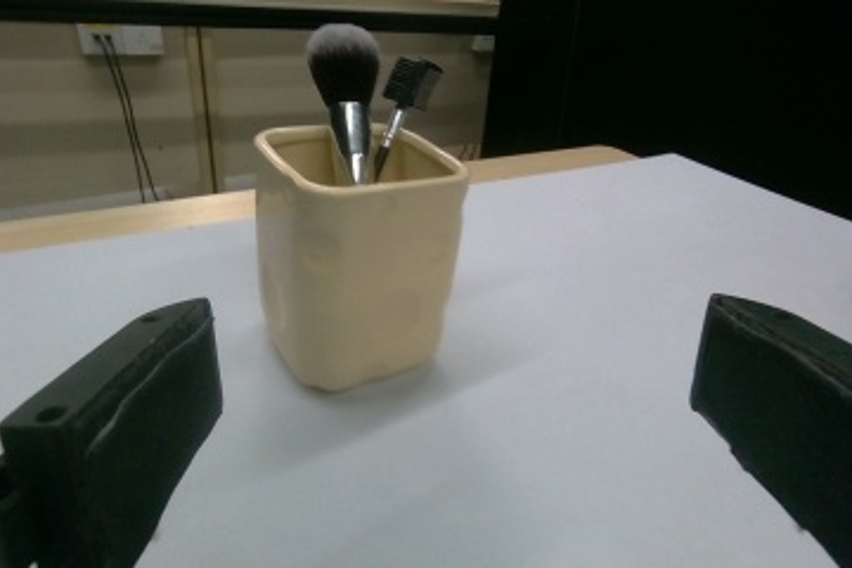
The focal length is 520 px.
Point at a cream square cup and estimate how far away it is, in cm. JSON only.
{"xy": [358, 242], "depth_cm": 20.5}
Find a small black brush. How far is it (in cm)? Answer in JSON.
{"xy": [344, 50], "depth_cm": 23.7}
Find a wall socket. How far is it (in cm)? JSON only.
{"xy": [138, 41], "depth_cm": 117.6}
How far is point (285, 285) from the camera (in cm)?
22.8
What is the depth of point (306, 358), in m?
0.239
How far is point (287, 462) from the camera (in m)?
0.219
